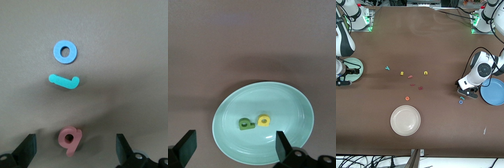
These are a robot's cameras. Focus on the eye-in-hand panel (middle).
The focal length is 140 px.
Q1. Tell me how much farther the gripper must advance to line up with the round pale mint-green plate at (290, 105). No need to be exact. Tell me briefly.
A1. 11 cm forward.

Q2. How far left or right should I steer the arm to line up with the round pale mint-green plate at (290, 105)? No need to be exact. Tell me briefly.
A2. Something like 10 cm right.

